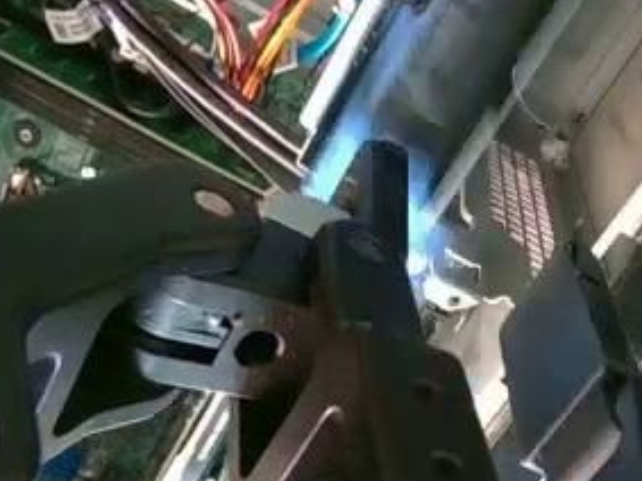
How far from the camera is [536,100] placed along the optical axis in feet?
1.215

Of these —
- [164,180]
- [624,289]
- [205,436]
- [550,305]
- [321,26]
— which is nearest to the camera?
[164,180]

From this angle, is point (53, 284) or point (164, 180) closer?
point (53, 284)

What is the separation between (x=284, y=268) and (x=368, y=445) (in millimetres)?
35

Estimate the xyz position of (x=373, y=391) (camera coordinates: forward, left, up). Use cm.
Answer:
(8.7, -0.5, -1.5)

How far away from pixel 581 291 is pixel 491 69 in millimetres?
88

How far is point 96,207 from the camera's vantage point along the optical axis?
10.3 cm

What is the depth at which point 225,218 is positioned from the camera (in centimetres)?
11.0

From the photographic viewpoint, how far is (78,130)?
0.380 m

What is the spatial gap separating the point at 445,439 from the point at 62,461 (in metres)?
0.406

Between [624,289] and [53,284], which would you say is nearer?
[53,284]

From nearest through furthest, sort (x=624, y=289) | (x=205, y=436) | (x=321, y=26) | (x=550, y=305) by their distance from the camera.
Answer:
(x=550, y=305) → (x=624, y=289) → (x=321, y=26) → (x=205, y=436)

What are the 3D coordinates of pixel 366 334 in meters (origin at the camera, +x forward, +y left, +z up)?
(0.096, -0.005, -0.010)

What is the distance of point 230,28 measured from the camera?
0.296 metres

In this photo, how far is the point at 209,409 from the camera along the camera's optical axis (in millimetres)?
355

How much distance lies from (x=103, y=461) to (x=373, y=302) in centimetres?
39.1

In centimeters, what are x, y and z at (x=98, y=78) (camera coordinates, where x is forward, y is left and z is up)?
(35.4, 8.3, 6.1)

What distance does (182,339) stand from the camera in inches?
4.16

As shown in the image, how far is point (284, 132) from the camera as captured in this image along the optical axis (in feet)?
0.988

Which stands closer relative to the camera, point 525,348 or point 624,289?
point 525,348

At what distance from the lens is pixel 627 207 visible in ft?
0.696

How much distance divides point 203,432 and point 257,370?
25.8 centimetres

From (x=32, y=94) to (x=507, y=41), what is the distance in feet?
0.752
